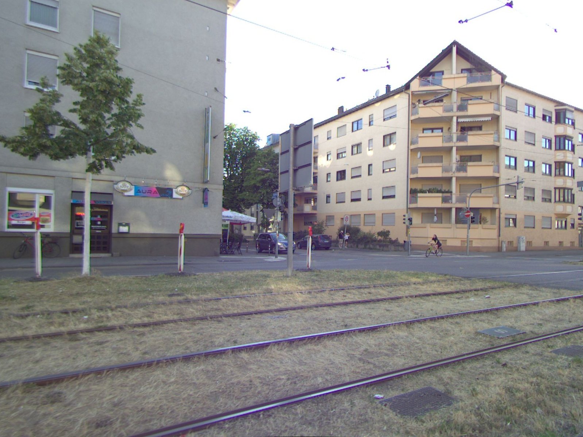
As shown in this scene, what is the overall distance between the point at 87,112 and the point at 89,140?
49.3 inches

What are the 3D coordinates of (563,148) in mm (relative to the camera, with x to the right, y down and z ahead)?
(29676, -7300, 38012)

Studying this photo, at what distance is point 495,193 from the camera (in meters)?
32.5

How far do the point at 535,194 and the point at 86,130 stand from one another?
137 ft

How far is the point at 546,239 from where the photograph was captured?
124 feet

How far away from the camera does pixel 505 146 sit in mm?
34454

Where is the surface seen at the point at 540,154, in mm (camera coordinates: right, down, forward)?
(26694, -6635, 37408)

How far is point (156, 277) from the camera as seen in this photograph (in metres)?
8.72

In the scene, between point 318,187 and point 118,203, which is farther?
point 318,187

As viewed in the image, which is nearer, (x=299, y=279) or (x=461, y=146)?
(x=299, y=279)

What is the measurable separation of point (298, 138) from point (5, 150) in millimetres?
13894

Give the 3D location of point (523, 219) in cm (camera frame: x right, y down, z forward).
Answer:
(2376, 13, 3580)

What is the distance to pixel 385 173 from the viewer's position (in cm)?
3856

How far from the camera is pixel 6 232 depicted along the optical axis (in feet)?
53.3

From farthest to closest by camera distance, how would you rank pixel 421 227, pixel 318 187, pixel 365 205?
pixel 318 187, pixel 365 205, pixel 421 227

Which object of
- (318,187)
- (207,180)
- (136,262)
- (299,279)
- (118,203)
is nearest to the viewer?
(299,279)

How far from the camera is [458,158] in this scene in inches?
1303

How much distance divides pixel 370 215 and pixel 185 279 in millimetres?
34238

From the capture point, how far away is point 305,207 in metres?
50.0

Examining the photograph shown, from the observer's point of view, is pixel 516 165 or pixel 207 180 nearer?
pixel 207 180

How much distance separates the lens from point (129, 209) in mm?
18564

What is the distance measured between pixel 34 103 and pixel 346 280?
24.5 feet

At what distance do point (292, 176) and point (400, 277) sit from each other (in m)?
4.16
